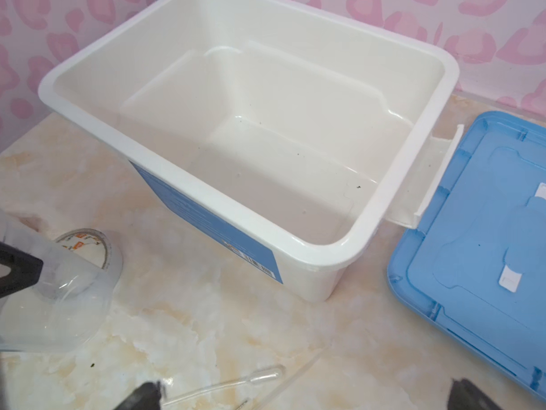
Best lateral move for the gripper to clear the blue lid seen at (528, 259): left.
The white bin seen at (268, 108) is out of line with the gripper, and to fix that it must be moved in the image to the right.
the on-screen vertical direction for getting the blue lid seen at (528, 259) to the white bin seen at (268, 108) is up
